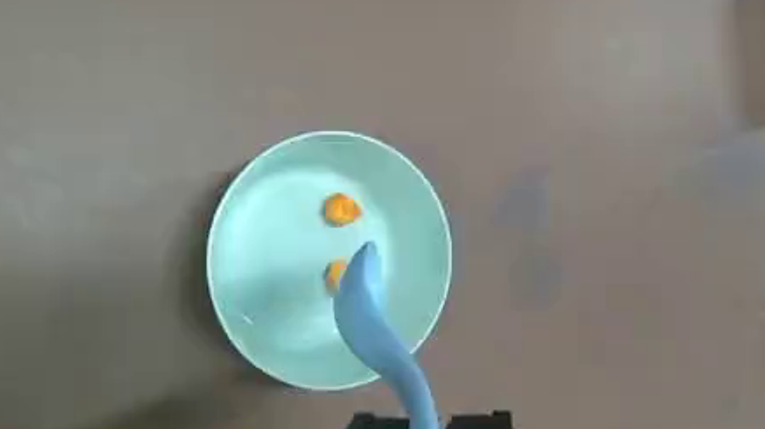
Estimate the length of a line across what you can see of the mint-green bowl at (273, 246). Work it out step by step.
Physical span ≈ 12.1 cm
Edge pixels: (329, 132), (329, 389)
Span in the image = 389 − 132 = 257 px
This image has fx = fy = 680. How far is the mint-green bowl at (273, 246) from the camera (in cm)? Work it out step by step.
Distance from the camera = focal length × physical span ÷ span in the image = 680 × 12.1 ÷ 257 = 32.0 cm
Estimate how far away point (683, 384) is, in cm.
51.5
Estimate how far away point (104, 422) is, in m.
0.299
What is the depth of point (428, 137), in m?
0.392
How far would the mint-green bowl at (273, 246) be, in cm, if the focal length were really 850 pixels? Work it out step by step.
Distance from the camera = focal length × physical span ÷ span in the image = 850 × 12.1 ÷ 257 = 40.0 cm
